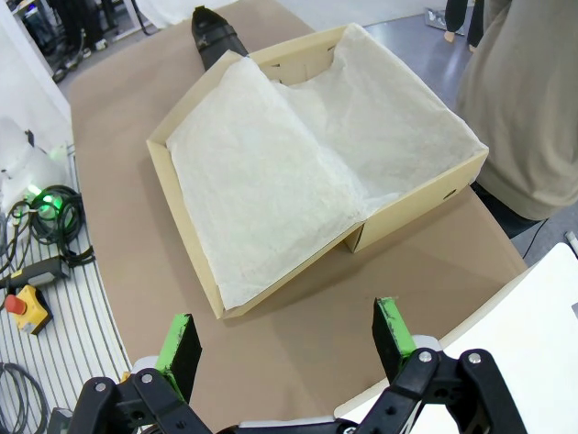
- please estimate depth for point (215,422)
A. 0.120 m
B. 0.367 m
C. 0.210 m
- B. 0.367 m
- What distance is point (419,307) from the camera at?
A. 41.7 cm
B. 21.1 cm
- A. 41.7 cm
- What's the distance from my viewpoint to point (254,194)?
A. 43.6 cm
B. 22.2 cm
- A. 43.6 cm
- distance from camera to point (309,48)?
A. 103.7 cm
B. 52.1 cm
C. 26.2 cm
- B. 52.1 cm
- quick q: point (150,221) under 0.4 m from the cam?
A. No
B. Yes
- A. No
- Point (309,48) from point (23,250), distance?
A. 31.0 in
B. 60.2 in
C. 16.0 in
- A. 31.0 in
